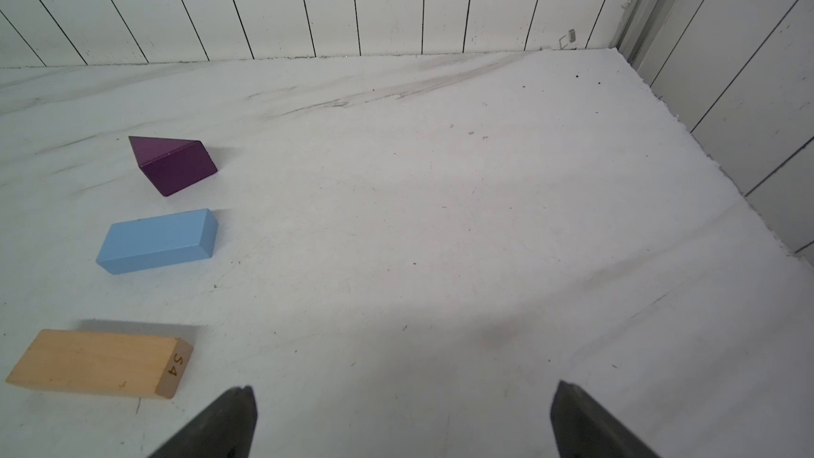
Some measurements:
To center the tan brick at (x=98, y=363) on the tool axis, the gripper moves 15.1 cm left and 3.8 cm down.
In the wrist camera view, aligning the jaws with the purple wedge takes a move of 16.9 cm left and 2.2 cm up.
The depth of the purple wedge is 22.7 cm.
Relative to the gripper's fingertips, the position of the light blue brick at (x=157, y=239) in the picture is higher.
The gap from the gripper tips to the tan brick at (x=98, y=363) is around 16.3 cm.
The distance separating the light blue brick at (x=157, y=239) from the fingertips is 18.9 cm.
